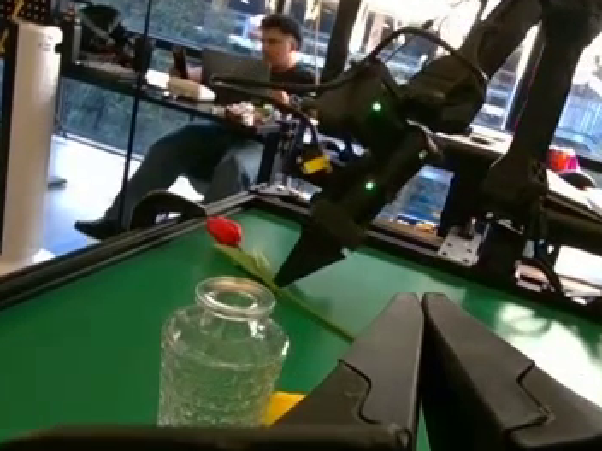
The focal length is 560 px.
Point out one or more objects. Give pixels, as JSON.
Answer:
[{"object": "clear glass vase", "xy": [224, 356]}, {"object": "person", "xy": [265, 53]}]

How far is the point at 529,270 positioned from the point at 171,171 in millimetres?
2184

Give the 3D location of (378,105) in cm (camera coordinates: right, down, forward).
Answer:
(7.3, -11.1, 50.4)

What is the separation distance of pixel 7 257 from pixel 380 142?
7.569ft

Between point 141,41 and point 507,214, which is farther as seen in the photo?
point 141,41

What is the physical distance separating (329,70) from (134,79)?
4.687 feet

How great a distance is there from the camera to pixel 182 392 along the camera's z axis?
34.0 centimetres

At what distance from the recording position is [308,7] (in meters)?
3.345

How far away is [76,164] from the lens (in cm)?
374.5

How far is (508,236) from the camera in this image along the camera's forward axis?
73.1cm

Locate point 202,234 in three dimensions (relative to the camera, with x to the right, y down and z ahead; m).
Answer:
(-0.117, 0.011, 0.696)

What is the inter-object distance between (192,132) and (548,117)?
2147 millimetres

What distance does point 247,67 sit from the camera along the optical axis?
102.54 inches

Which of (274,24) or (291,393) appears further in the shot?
(274,24)

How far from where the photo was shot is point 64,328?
0.451 m

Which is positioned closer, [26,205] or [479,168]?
[479,168]

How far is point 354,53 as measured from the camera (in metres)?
1.247

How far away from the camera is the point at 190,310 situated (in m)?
0.352
